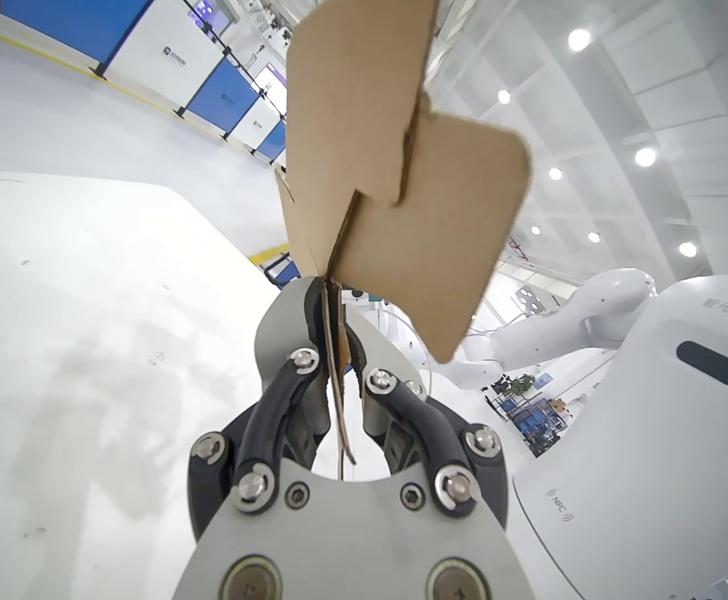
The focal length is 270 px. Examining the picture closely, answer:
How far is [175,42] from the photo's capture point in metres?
2.57

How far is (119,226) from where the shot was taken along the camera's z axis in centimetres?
40.5

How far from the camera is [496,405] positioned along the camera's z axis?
6.00 m

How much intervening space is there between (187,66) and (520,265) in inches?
262.51

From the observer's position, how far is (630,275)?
43.7 cm

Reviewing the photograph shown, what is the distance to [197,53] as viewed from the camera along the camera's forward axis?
2.85 metres

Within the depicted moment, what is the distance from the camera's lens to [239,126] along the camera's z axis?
13.936ft

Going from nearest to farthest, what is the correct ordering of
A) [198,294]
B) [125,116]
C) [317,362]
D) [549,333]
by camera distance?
[317,362] < [198,294] < [549,333] < [125,116]

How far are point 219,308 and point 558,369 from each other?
7026 mm

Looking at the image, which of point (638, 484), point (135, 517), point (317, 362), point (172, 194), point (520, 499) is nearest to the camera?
point (317, 362)

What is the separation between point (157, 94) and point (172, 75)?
270mm

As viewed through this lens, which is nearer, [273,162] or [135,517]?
[135,517]

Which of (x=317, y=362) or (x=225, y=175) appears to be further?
(x=225, y=175)

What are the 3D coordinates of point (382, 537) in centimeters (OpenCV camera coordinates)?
(0.6, 4.6, 5.3)

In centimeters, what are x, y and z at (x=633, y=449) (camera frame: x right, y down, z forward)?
(30.7, 15.6, 27.3)

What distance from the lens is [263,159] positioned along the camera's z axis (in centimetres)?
528.3

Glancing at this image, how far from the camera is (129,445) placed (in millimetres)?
234

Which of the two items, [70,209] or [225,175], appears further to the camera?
[225,175]

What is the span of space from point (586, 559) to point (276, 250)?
300.9 centimetres

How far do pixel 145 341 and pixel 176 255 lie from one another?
0.21 meters

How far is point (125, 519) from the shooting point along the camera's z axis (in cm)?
19.5

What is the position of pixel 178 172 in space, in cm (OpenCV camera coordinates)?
(-157.4, -120.8, 235.7)

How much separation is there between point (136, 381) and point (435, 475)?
332 mm
